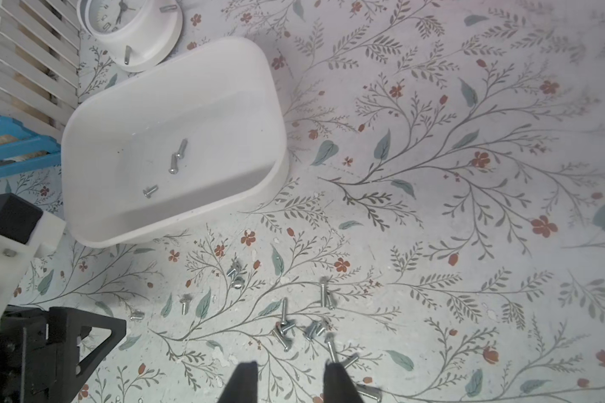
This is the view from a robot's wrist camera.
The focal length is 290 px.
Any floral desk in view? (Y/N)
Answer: Y
